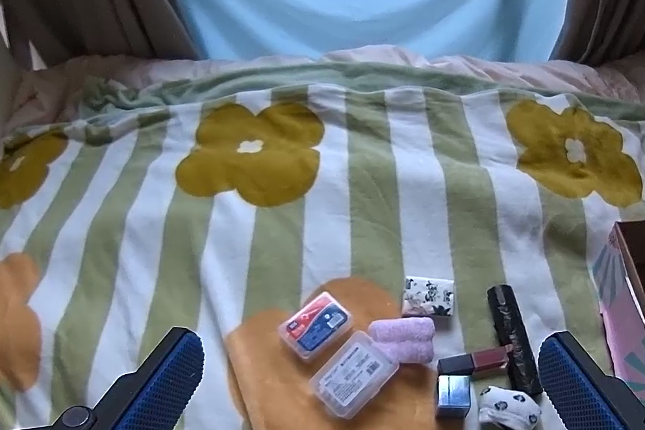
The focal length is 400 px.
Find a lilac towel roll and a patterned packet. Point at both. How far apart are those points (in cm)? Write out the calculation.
Lilac towel roll: at (401, 332), depth ≈ 43.3 cm
Patterned packet: at (428, 300), depth ≈ 47.5 cm
Difference across the image ≈ 4.6 cm
Depth difference = 47.5 − 43.3 = 4.2 cm
Straight-line distance = √(difference across the image² + depth difference²) = √(4.6² + 4.2²) = 6.2 cm
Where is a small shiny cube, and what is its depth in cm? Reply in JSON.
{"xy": [452, 395], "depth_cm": 38.5}
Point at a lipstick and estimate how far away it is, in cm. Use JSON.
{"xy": [475, 363], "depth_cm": 43.2}
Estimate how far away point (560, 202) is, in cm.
55.0
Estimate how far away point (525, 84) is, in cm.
77.0
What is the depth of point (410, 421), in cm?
39.6
